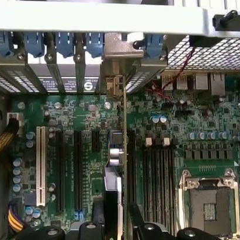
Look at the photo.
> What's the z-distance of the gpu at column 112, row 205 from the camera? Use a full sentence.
The camera sees the gpu at column 112, row 205 at a depth of 124 mm.
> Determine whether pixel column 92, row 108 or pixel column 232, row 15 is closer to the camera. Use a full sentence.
Depth-wise, of pixel column 92, row 108 and pixel column 232, row 15, the nearer is pixel column 232, row 15.
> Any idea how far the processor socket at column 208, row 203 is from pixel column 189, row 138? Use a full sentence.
Going straight from the processor socket at column 208, row 203 to pixel column 189, row 138 covers 81 mm.
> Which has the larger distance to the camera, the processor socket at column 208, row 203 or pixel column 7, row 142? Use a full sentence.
In terms of distance to the camera, between the processor socket at column 208, row 203 and pixel column 7, row 142 the larger belongs to the processor socket at column 208, row 203.
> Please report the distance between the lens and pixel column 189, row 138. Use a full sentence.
Judging by eye, pixel column 189, row 138 is 284 mm from the camera.
